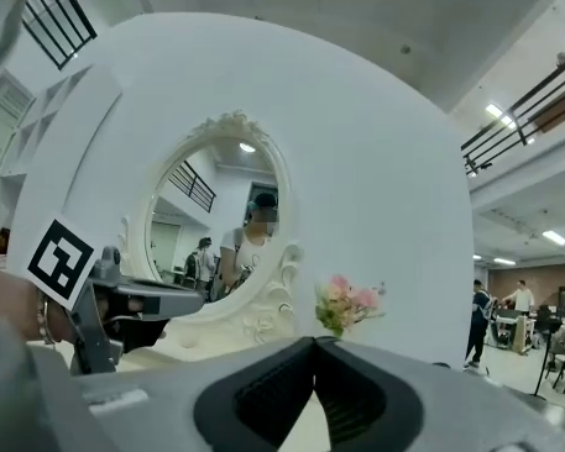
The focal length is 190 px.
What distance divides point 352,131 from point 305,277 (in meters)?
0.594

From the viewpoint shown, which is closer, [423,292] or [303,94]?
[423,292]

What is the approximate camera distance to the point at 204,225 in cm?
61.8

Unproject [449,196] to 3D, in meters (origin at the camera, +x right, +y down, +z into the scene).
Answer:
(0.710, -0.144, 0.609)

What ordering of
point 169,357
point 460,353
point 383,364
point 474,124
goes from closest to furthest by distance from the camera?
point 383,364 → point 169,357 → point 460,353 → point 474,124

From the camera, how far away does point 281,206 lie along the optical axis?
562 millimetres

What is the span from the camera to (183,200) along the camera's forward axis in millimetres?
647

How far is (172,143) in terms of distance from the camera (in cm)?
65.3

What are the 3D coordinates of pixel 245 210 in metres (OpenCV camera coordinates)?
(-0.122, -0.051, 0.620)

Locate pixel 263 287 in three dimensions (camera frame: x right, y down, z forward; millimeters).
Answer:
(-55, 170, 507)

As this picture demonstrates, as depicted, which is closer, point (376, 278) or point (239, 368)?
point (239, 368)

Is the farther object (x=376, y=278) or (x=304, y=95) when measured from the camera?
(x=304, y=95)

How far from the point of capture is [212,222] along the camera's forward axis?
61.8 centimetres

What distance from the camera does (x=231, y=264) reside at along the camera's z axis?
1.864 ft

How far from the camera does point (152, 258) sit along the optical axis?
1.917 feet

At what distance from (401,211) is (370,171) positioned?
0.190 metres

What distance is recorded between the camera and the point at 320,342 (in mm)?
90

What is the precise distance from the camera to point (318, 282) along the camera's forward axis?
52.5 cm

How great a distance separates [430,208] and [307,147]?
538 mm

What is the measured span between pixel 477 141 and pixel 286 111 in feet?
12.901

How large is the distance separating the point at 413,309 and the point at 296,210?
1.716 ft

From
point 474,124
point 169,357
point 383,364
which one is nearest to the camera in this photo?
point 383,364

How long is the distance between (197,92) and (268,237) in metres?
0.758
